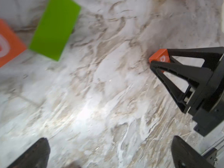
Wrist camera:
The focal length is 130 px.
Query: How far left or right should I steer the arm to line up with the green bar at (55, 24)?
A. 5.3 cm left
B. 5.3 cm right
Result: A
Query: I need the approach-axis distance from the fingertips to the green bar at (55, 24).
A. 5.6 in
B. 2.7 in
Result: B
